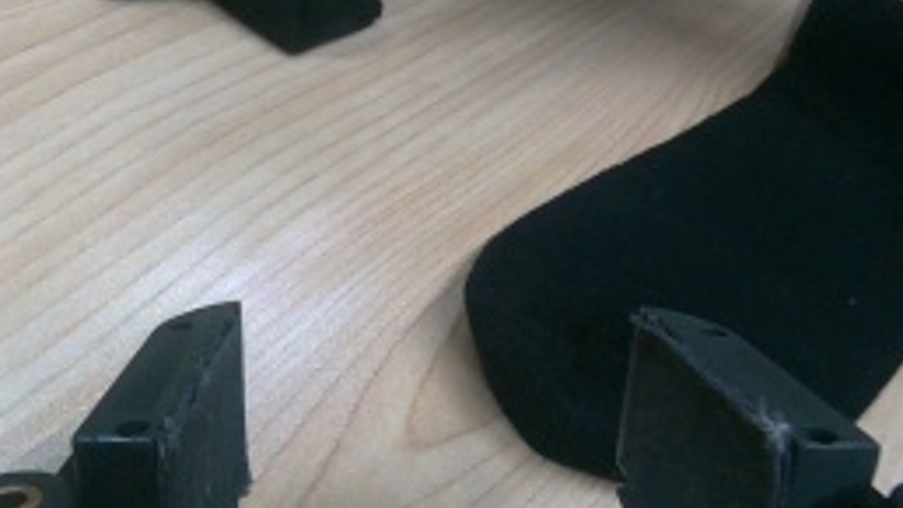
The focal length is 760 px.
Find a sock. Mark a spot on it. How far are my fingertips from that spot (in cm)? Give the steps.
Where the fingertips would meet: at (432, 391), depth ≈ 11.4 cm
Sock: at (813, 222), depth ≈ 19.8 cm
Ahead = object depth − fingertip depth = 19.8 − 11.4 = 8.4 cm
Right of the fingertips ≈ 10.7 cm
Down from the fingertips ≈ -3.8 cm
Straight-line distance = √(ahead² + right² + down²) = √(8.4² + 10.7² + (-3.8)²) = 14.1 cm
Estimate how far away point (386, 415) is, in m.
0.140
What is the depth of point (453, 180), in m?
0.179
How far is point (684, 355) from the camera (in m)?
0.086
